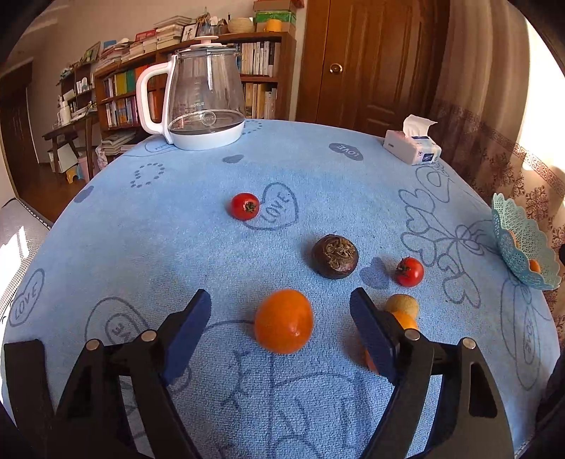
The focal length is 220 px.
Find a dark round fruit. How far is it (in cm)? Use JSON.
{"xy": [334, 254], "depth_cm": 17.1}
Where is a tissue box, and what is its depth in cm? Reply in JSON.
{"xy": [415, 150], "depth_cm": 36.3}
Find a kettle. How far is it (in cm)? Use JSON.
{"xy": [203, 104], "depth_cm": 30.2}
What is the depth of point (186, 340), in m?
0.077
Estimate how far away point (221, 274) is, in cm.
17.0
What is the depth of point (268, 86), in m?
0.972
